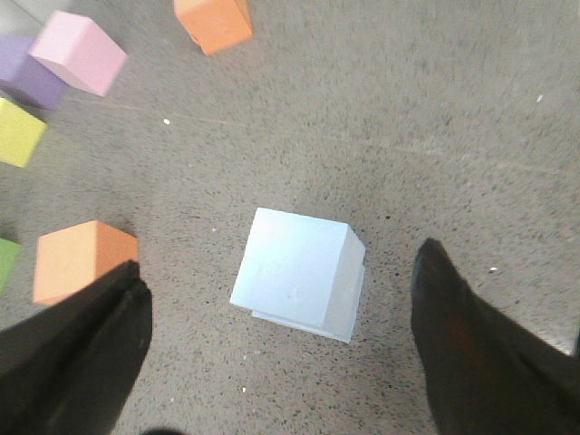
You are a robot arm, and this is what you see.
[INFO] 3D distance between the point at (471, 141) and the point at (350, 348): 191 mm
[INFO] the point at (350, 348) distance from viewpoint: 337 mm
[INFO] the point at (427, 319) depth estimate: 103 mm
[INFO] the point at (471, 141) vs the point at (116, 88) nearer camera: The point at (471, 141)
